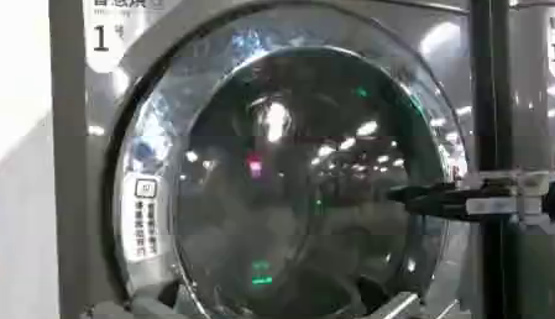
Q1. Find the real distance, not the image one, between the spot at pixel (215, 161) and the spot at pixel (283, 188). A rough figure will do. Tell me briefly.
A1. Roughly 12 cm.

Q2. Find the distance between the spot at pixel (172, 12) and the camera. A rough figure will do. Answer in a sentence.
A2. That's 55 cm.

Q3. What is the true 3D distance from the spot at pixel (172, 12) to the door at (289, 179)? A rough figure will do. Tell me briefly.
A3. roughly 29 cm

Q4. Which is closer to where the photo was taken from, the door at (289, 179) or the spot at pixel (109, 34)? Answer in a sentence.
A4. The spot at pixel (109, 34) is closer to the camera.

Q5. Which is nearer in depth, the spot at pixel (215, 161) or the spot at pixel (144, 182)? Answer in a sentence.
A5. The spot at pixel (144, 182) sits closer.

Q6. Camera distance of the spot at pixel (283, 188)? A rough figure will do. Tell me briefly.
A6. Estimated at 64 cm.

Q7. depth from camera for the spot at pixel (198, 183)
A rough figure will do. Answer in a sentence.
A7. Its depth is about 59 cm.

